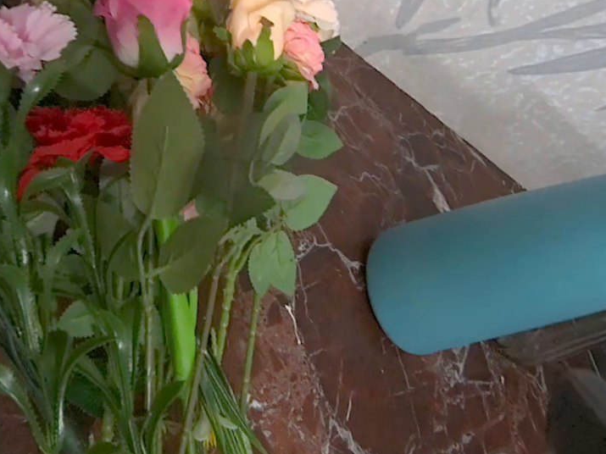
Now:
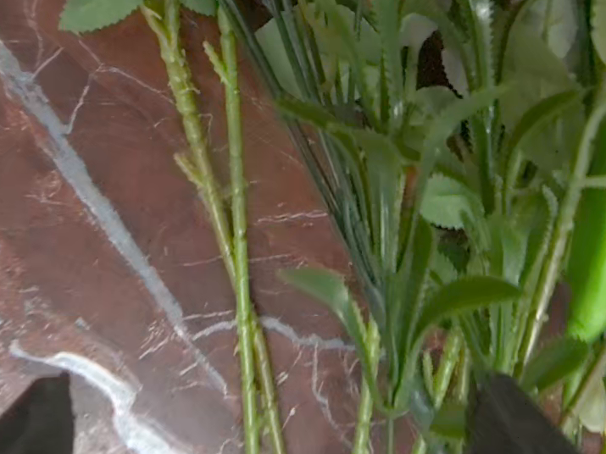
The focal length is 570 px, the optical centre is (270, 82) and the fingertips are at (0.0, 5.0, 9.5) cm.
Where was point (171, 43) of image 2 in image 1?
out of view
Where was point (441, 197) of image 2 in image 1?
[77, 319]
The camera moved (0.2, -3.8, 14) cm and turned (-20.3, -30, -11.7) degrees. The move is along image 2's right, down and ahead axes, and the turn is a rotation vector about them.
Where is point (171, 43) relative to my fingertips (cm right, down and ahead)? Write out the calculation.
Match in image 1: out of view, so can't triangulate
Depth by eye: about 19.5 cm
Right of the camera = (x - centre x) * depth / focal length = (171 - 270) * 19.5 / 570 = -3.4 cm
Down from the camera = (y - centre y) * depth / focal length = (43 - 82) * 19.5 / 570 = -1.3 cm
From the fingertips = (right, down, depth) - fingertips = (-3.4, -1.3, 19.5) - (0.0, 5.0, 9.5) = (-3.4, -6.3, 10.0) cm
Between the fingers? no
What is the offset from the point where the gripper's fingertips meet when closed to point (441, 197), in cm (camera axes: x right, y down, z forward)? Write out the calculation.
Match in image 1: (77, 319)
Lens distortion: small, but non-square pixels can throw off triangulation
Depth by eye: about 17.9 cm
Right of the camera: about 5.4 cm
Down from the camera: about 3.4 cm
From the fingertips = (right, down, depth) - fingertips = (5.4, 3.4, 17.9) - (0.0, 5.0, 9.5) = (5.4, -1.6, 8.4) cm
Between the fingers? no
